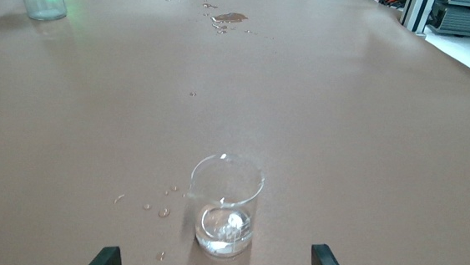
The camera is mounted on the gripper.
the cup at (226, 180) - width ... 6 centimetres
